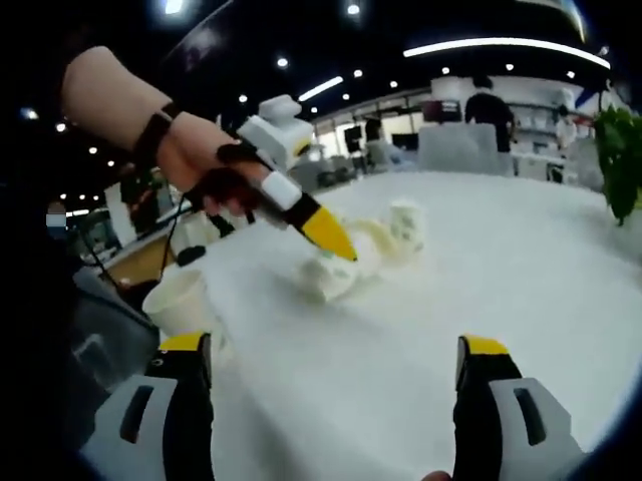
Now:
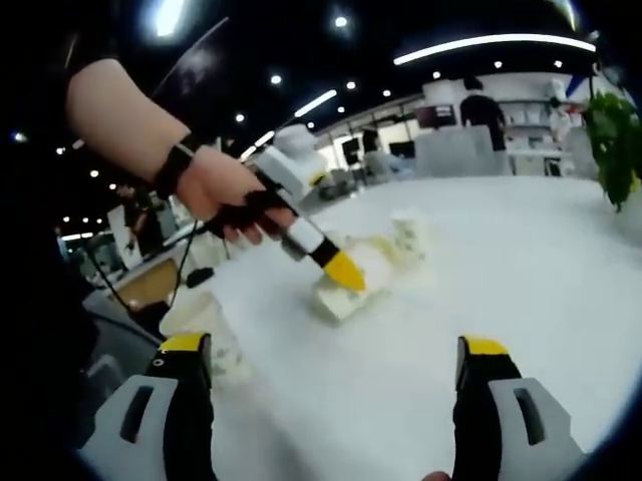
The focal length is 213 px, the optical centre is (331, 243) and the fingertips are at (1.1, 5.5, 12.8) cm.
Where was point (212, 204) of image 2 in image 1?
[192, 173]
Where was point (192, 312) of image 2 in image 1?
[177, 290]
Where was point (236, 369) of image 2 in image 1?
[220, 350]
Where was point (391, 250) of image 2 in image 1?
[387, 237]
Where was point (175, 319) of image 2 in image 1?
[160, 297]
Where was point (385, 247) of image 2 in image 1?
[380, 233]
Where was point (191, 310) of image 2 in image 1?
[176, 288]
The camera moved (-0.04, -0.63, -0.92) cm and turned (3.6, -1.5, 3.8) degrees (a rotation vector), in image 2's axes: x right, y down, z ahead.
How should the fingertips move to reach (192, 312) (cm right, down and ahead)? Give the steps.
Match in image 1: (177, 290)
Lens distortion: too large to triangulate
Estimated depth ≈ 17.9 cm
Right of the camera ≈ -14.6 cm
Down from the camera ≈ 7.2 cm
Offset = (right, down, depth) - fingertips = (-14.6, 7.2, 17.9) - (1.1, 5.5, 12.8) = (-15.7, 1.7, 5.1) cm
Between the fingers? no
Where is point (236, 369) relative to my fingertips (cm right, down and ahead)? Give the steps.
Match in image 1: (220, 350)
Lens distortion: too large to triangulate
Estimated depth ≈ 17.8 cm
Right of the camera ≈ -10.0 cm
Down from the camera ≈ 13.2 cm
Offset = (right, down, depth) - fingertips = (-10.0, 13.2, 17.8) - (1.1, 5.5, 12.8) = (-11.1, 7.7, 5.0) cm
Between the fingers? no
